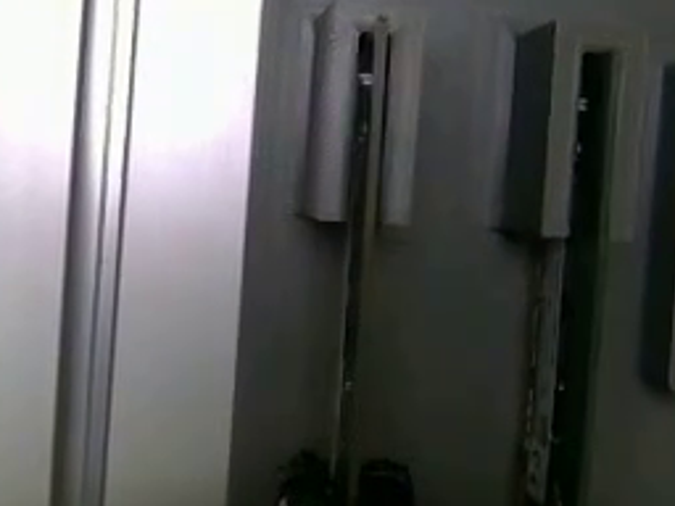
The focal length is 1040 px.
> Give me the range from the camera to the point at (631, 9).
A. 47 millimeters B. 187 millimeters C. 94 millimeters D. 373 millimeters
B
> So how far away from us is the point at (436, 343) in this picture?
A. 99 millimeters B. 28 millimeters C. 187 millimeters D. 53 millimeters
C
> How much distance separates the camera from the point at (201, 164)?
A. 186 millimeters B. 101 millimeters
A
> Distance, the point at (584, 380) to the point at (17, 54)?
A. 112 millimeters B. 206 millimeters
A
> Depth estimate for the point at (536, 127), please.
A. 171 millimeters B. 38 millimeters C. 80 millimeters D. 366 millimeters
A
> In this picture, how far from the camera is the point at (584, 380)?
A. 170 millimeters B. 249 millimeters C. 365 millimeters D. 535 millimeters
A
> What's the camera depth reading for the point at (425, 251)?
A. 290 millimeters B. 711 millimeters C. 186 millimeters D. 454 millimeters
C
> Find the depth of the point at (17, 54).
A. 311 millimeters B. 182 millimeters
B
